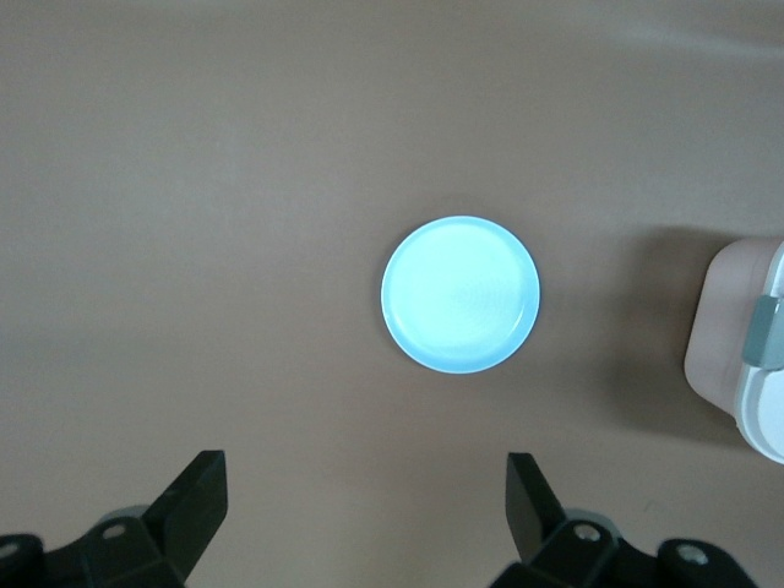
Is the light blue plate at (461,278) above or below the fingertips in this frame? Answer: above
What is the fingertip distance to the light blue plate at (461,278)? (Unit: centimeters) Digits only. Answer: 42.2
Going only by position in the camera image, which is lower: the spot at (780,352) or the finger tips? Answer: the finger tips
